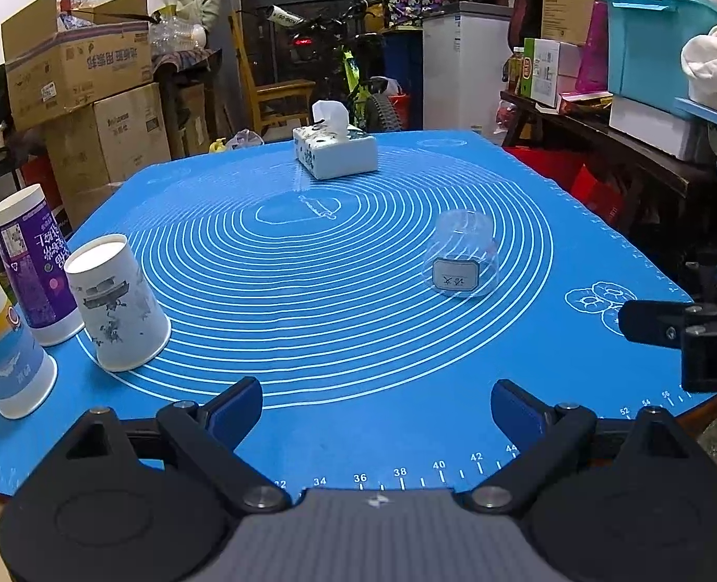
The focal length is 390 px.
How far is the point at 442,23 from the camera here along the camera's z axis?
1426mm

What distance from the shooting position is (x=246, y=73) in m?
1.802

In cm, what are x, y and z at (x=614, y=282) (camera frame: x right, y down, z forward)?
(21.9, -0.7, 28.2)

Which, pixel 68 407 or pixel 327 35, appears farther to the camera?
pixel 327 35

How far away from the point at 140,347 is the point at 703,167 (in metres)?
0.940

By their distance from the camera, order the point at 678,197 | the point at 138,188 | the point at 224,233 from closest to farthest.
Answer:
the point at 224,233, the point at 138,188, the point at 678,197

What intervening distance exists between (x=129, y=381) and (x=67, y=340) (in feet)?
0.335

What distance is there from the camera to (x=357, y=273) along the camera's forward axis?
12.46 inches

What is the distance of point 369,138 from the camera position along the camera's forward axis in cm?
49.1

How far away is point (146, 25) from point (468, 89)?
1252 mm

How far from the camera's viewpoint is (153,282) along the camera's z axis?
32.6 centimetres

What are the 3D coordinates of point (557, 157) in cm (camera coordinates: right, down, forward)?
(59.7, -40.8, 102.0)

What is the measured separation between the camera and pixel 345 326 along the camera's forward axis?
0.264m

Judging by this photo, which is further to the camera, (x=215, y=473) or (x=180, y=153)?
(x=180, y=153)

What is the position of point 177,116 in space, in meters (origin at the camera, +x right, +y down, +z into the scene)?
(-0.718, -0.679, 1.297)

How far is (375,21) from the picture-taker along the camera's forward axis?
205.9 centimetres

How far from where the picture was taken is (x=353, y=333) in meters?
0.258

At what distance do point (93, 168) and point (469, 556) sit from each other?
3.984 ft

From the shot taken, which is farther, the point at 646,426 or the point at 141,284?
the point at 141,284

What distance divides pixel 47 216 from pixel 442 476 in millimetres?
335

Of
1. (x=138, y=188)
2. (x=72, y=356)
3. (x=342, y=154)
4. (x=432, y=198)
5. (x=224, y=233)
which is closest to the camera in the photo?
(x=72, y=356)

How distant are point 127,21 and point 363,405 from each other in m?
1.436

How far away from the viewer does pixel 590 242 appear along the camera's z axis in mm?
341
